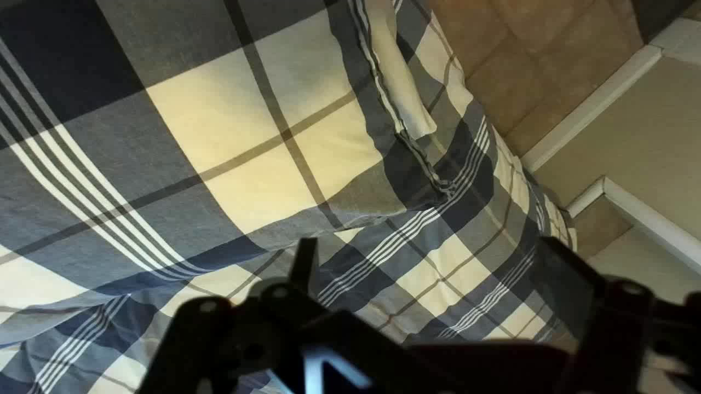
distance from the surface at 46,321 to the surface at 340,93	40.0 cm
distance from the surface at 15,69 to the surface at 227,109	13.2 cm
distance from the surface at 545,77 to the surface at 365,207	100.1 cm
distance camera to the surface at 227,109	30.7 cm
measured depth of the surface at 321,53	31.3 cm
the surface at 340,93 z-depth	34.0 cm
